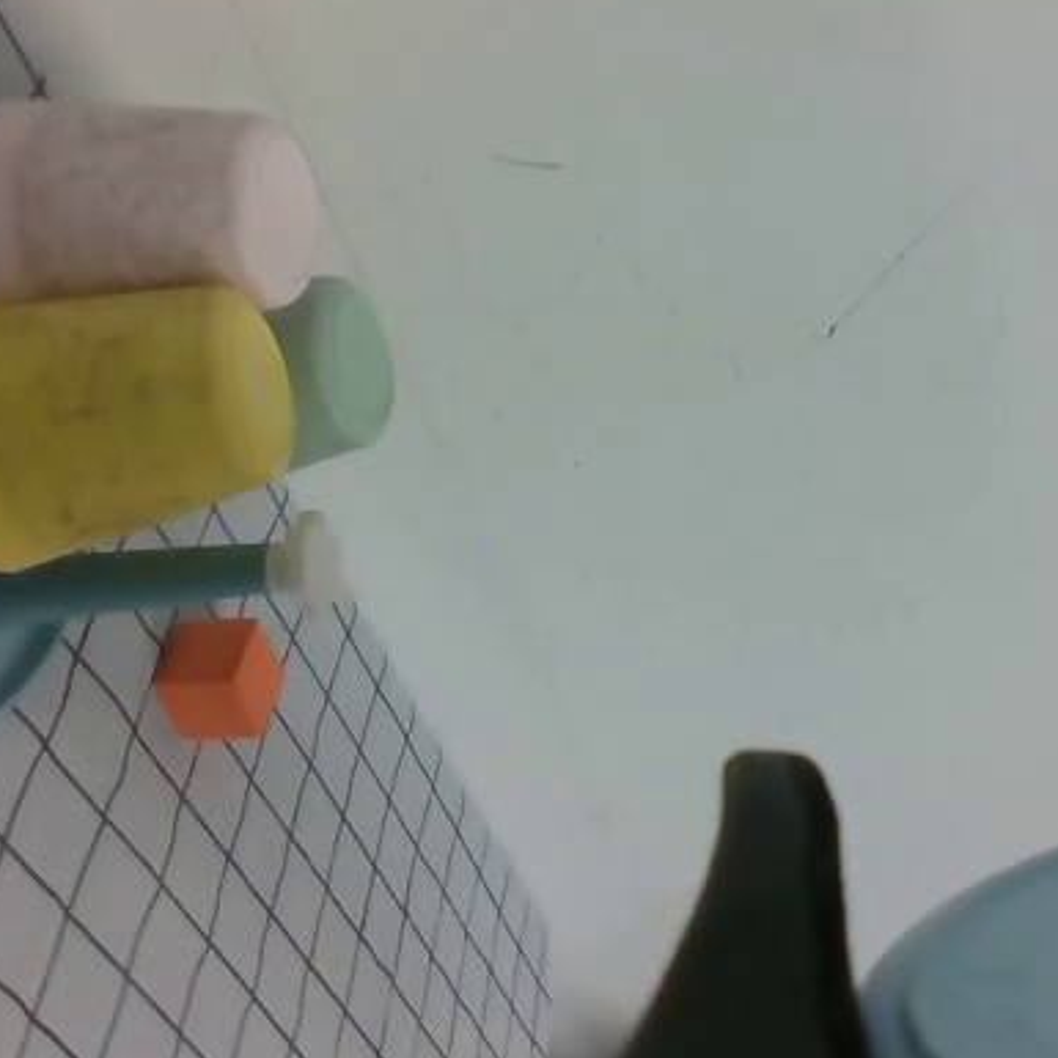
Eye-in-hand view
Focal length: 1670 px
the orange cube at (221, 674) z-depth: 28.6 inches
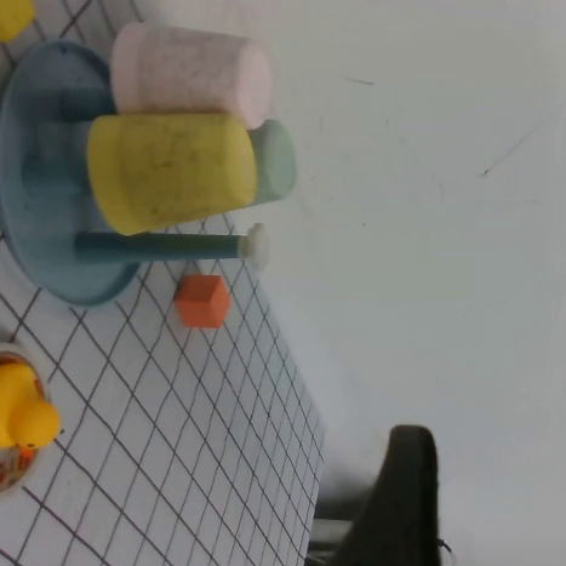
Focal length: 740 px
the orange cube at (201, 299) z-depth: 28.3 inches
